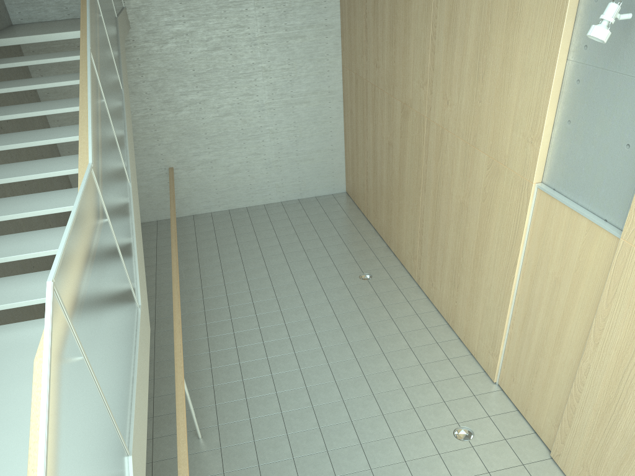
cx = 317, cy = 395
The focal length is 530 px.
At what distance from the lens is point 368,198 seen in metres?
8.52

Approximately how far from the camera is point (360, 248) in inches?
316

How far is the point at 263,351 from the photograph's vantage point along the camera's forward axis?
20.2ft

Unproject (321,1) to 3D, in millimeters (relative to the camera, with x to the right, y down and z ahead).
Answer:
(61, -5940, 7937)

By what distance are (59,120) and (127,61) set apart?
139cm

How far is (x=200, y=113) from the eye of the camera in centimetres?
851

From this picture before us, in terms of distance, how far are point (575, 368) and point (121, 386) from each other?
3.32 m

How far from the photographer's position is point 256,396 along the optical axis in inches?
219

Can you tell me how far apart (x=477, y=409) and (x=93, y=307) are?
12.4ft

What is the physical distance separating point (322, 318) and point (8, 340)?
145 inches

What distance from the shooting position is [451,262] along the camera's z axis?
5.91m

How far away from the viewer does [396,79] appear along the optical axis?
253 inches

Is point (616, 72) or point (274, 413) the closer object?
point (616, 72)

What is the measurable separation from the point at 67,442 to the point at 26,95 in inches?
300

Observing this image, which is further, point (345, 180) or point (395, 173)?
point (345, 180)

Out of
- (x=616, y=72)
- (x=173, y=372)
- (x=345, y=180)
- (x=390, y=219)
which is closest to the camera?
(x=616, y=72)

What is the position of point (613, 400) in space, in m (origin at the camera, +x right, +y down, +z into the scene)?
(2.08, 0.03, 3.70)

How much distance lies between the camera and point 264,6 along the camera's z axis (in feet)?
25.7

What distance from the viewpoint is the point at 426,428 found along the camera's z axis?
5.03 m

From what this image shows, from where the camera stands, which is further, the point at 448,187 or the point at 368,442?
the point at 448,187

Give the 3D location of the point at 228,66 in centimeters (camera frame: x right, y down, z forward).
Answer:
(-138, -512, 820)

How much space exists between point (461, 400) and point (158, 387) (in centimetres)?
324

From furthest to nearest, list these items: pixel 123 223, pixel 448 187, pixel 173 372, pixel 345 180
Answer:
pixel 345 180, pixel 173 372, pixel 448 187, pixel 123 223
